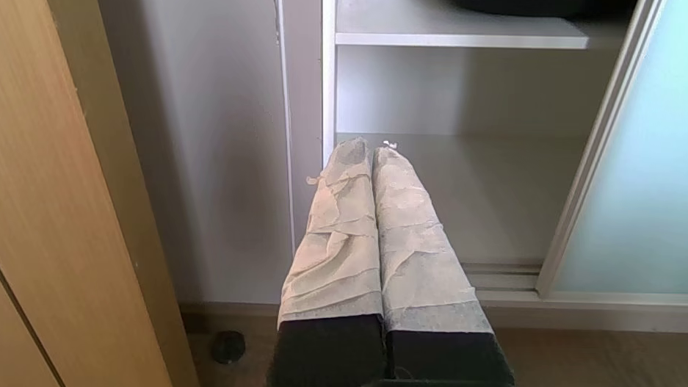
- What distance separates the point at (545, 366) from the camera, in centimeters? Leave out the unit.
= 86.1
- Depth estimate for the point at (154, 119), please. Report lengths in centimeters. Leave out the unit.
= 63.4
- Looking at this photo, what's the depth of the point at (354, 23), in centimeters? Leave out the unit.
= 73.8
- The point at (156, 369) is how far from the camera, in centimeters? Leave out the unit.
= 46.7
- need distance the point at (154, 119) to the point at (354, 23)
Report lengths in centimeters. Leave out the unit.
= 33.4
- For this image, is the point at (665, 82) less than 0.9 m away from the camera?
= Yep
